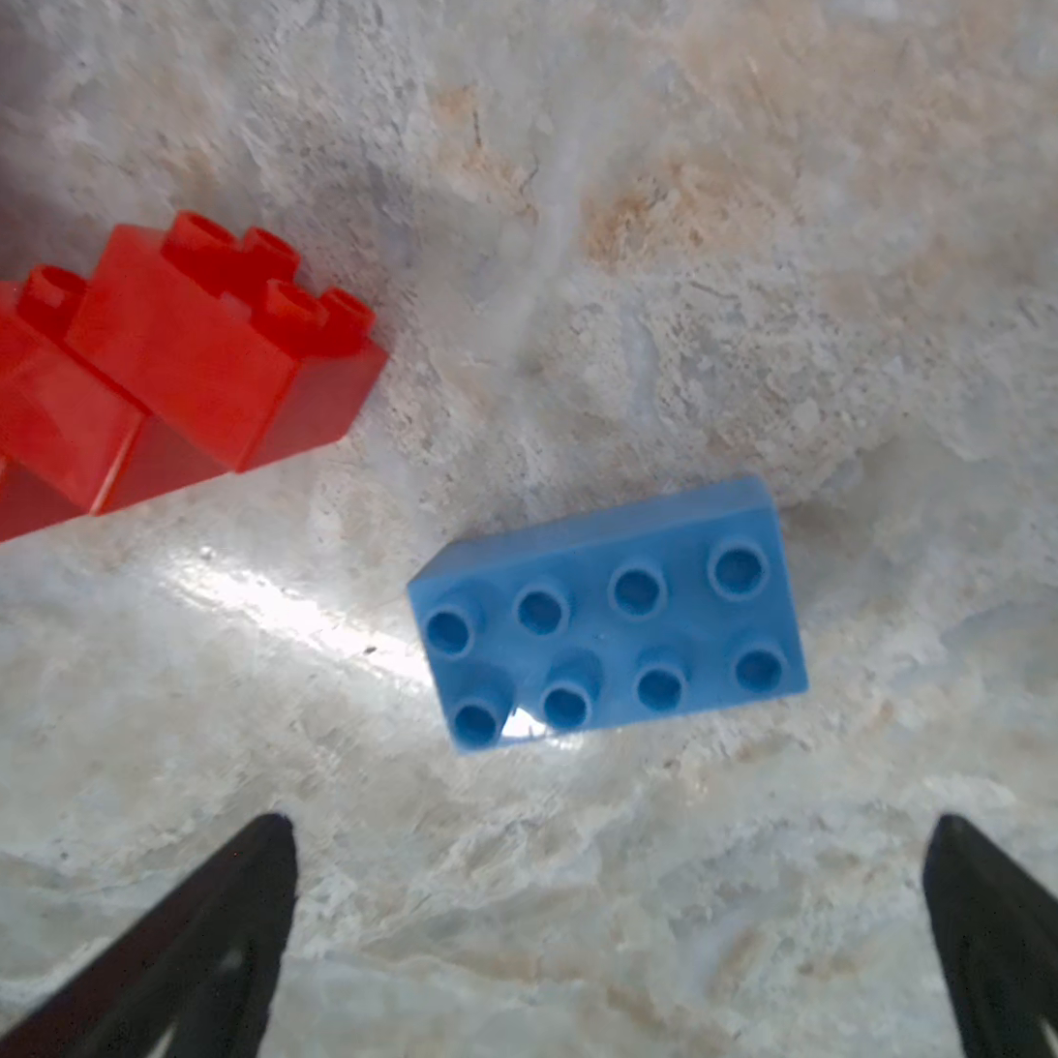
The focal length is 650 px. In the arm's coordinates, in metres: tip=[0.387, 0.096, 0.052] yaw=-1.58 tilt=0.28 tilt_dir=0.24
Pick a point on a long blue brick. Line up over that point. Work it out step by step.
Long blue brick: pixel (608, 616)
Where the gripper would land: (642, 703)
Error right in the image ≈ -0.005 m
Error up in the image ≈ 0.026 m
Image right, in the arm's axes = (cos(yaw), sin(yaw)) = (cos(-1.58), sin(-1.58)) = (-0.009, -1.000)
Image up, in the arm's axes = (-sin(yaw), cos(yaw)) = (1.000, -0.009)
Move = error right × image right + error up × image up = -0.005 × (-0.009, -1.000) + 0.026 × (1.000, -0.009) = (0.026, 0.005) m
New position = tip + move = (0.387, 0.096) + (0.026, 0.005) = (0.413, 0.101) m
Length of the move = √(0.026² + 0.005²) = 0.026 m
Lined up before moving (within 0.02 m)? 0.026 ≥ 0.02, so no
